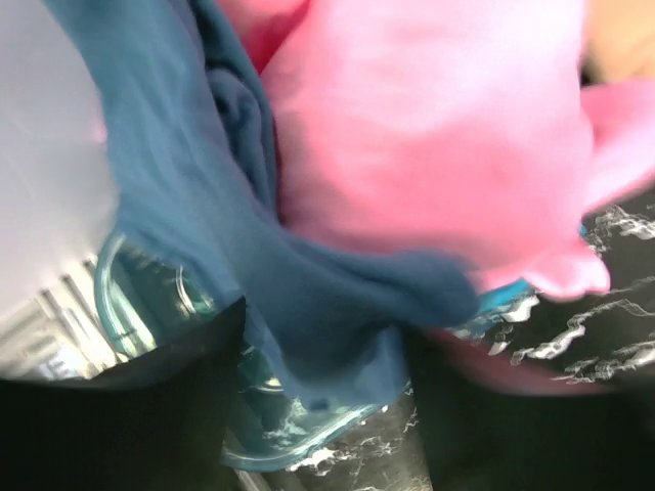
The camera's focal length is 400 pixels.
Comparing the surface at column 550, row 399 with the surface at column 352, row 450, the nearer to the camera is the surface at column 550, row 399.
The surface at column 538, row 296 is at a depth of 15.1 inches.
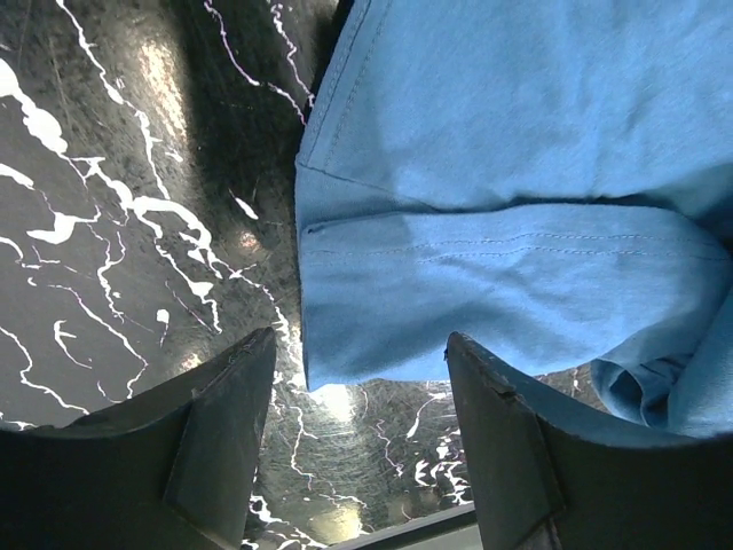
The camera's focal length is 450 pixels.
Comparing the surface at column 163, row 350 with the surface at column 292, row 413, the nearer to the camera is the surface at column 163, row 350.
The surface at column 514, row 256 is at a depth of 6.7 inches.
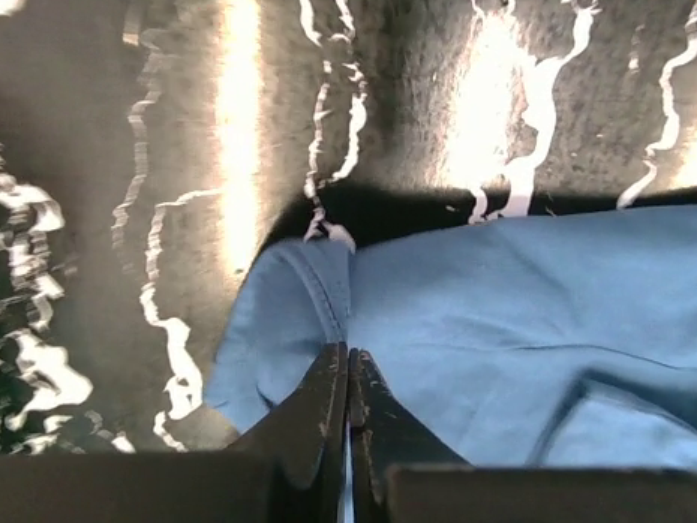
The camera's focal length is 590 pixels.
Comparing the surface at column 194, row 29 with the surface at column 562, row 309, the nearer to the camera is the surface at column 194, row 29.
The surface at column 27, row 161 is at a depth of 7.2 inches.
